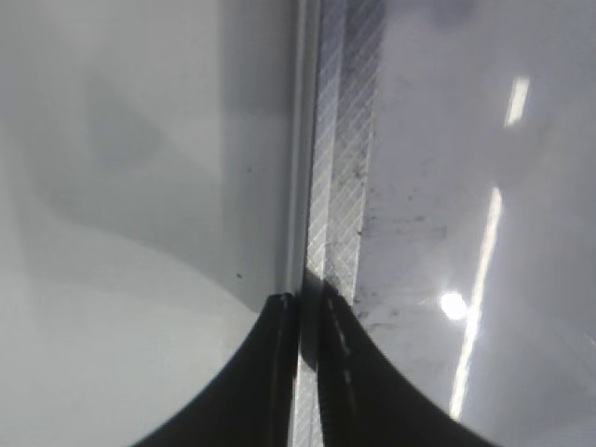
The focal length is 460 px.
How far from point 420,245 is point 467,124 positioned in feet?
0.115

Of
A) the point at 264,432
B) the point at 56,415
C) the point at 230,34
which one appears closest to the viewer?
the point at 264,432

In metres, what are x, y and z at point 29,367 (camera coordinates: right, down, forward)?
(-0.068, 0.040, 0.117)

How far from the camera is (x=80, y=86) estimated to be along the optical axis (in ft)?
0.319

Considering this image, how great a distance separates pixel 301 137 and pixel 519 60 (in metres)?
0.060

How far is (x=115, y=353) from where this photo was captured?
12.3cm

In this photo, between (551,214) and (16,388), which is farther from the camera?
(551,214)

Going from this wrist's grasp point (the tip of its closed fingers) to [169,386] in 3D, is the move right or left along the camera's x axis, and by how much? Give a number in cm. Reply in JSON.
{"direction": "left", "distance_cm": 4.0}

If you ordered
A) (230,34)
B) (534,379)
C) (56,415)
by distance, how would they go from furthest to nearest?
(534,379) → (56,415) → (230,34)

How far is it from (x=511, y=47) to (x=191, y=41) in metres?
0.079

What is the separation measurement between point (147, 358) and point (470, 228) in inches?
3.86

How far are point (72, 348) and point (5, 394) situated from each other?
20mm

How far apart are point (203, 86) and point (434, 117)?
5.8 cm

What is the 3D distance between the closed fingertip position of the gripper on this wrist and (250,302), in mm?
21

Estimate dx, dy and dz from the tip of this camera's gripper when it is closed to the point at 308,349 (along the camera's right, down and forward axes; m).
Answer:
(0.000, 0.004, 0.007)

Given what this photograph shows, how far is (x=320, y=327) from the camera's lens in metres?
0.103

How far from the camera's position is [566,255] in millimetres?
149

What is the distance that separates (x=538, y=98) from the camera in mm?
125

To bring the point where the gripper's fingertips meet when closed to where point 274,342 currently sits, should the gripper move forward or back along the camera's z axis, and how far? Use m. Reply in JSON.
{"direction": "back", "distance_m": 0.029}

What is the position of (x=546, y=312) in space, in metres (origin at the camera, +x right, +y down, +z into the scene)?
(0.083, 0.035, 0.156)

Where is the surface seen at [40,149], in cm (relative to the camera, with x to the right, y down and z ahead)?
(-5.5, -1.3, 9.9)

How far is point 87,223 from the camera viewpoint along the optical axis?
0.108 m

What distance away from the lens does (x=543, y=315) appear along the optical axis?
15.5 centimetres

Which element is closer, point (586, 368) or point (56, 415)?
point (56, 415)

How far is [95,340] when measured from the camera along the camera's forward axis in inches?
4.71

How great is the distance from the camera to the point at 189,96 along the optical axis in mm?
105

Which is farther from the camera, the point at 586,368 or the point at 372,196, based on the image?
the point at 586,368
